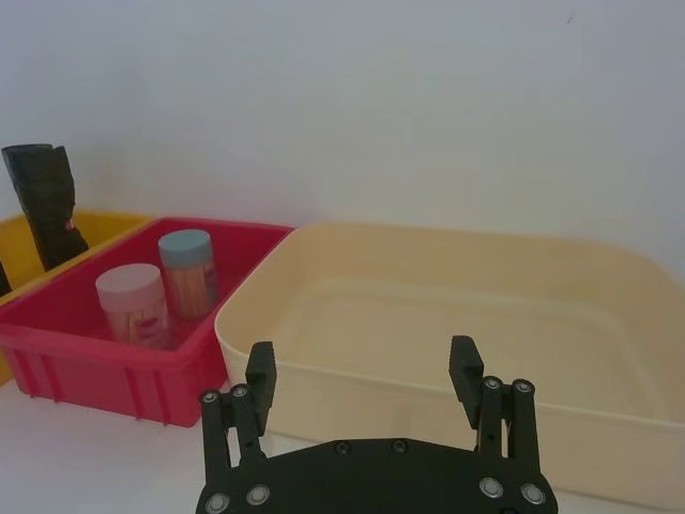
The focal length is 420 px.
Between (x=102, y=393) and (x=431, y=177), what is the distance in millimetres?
359

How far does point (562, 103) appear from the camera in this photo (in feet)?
1.295

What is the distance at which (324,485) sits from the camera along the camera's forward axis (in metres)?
0.102

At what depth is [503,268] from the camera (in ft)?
1.497

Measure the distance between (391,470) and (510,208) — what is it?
0.391 m

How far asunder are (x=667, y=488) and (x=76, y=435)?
38.6cm

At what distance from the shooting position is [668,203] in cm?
41.1

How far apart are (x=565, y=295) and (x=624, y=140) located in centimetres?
16.3

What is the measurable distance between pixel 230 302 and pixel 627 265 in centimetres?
38.0

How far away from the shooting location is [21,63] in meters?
0.500

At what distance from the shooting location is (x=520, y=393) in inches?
5.54

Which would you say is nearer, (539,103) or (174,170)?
(539,103)

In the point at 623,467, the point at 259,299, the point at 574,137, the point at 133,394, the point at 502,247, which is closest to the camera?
the point at 623,467

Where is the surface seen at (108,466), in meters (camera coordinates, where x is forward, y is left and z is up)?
(0.283, 0.159, -0.142)

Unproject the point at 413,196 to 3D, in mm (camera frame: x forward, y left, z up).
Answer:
(461, -77, 65)

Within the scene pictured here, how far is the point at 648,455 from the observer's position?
0.229 meters

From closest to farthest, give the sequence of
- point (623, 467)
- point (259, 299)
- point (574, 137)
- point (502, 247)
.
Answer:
point (623, 467)
point (259, 299)
point (574, 137)
point (502, 247)

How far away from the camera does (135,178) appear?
1.733 feet

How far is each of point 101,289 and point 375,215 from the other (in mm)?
281

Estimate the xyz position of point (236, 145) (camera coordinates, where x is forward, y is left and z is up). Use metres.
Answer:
(0.481, 0.122, 0.127)

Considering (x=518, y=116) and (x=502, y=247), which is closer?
(x=518, y=116)

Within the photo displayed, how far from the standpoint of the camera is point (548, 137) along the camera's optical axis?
40.9 cm

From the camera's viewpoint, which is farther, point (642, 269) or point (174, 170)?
point (174, 170)
